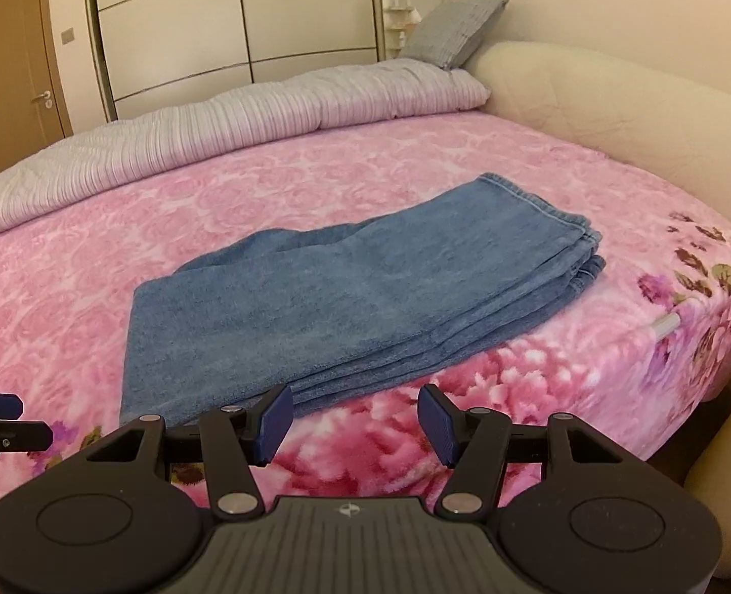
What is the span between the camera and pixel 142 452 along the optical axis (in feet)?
0.216

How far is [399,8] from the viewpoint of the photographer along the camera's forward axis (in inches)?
64.27

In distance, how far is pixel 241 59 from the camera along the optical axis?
179.7 cm

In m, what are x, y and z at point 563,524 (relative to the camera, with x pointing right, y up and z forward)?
(0.033, -0.036, 0.047)

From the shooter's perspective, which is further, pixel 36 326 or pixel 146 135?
pixel 146 135

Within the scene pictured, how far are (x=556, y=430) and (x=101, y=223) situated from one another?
2.746 ft

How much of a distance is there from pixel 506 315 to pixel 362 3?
2385mm

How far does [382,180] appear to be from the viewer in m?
0.646

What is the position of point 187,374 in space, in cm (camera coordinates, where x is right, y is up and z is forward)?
(-14.2, -6.1, 27.3)

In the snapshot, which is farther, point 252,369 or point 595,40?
point 595,40

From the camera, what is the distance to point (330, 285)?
1.157ft

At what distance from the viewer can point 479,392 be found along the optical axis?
0.840 feet

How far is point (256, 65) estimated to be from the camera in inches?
72.91

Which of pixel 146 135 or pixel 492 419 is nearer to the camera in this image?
pixel 492 419

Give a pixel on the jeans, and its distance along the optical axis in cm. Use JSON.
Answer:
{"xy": [354, 288], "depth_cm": 34.5}

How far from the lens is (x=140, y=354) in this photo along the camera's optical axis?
0.291m

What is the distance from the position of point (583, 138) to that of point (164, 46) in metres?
2.125

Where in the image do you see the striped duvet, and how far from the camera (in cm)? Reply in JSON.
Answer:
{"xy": [253, 111], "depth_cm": 90.0}

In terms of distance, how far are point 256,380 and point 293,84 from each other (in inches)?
41.34
